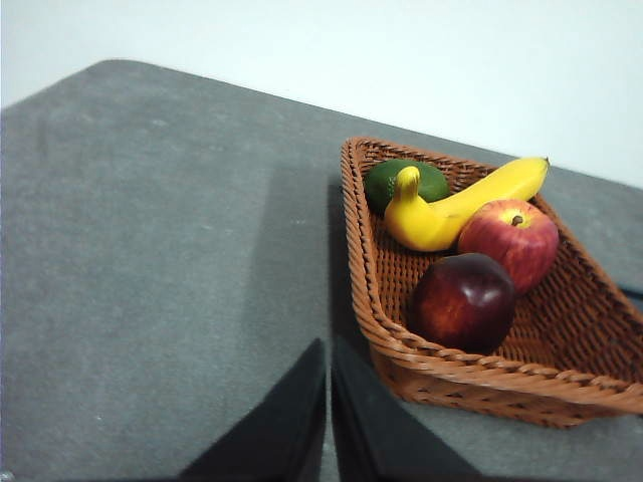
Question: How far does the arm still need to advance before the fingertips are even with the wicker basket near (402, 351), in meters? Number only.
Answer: 0.079

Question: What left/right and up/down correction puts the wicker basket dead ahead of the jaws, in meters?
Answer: right by 0.034; down by 0.054

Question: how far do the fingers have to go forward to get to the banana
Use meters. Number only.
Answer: 0.267

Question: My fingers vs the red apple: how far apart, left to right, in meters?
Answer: right by 0.129

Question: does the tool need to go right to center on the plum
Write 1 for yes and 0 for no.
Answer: 1

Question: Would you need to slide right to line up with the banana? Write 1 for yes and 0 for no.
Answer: 1

